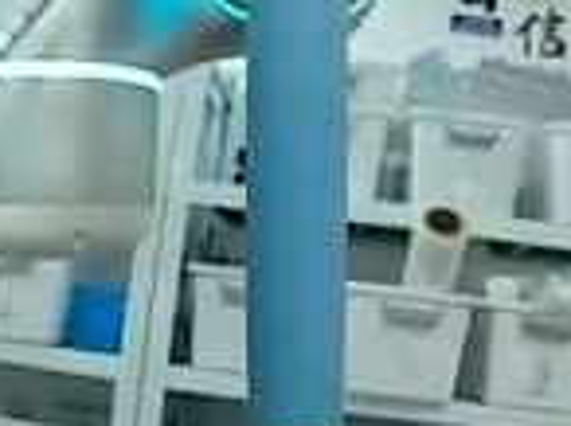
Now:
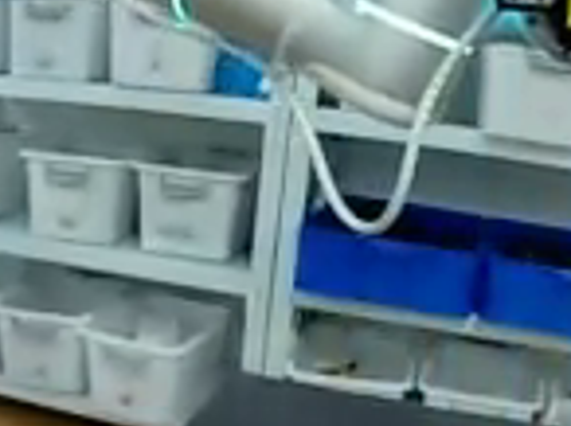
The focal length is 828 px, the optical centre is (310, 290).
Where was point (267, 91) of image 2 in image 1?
[119, 347]
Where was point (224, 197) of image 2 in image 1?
out of view
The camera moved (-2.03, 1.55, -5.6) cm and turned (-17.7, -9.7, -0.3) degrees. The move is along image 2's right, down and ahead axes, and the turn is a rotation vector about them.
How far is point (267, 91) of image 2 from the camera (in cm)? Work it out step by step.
In image 1: (119, 347)
Lens distortion: small
With the camera's turn undone = (119, 347) rotated by (17.7, 9.7, 0.3) degrees = (261, 88)
Disparity in x = 261 - 267 = -6 px, too small to triangulate
Estimated depth ≈ 191.3 cm
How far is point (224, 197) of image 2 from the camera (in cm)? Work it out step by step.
In image 1: out of view, so can't triangulate
Estimated depth ≈ 199.8 cm
